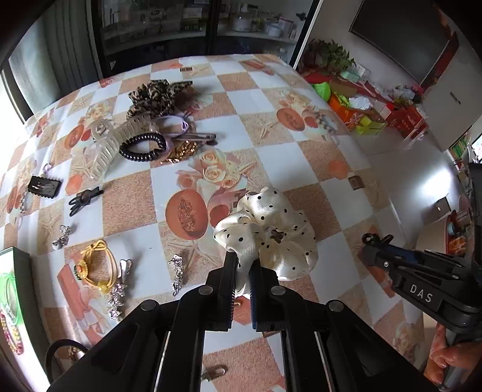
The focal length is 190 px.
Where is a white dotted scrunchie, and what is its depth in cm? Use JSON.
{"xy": [265, 229], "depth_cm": 12.9}
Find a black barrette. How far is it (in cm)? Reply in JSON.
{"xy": [82, 199], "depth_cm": 15.3}
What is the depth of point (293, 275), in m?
0.129
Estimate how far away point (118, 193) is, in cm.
16.9
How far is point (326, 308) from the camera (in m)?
0.064
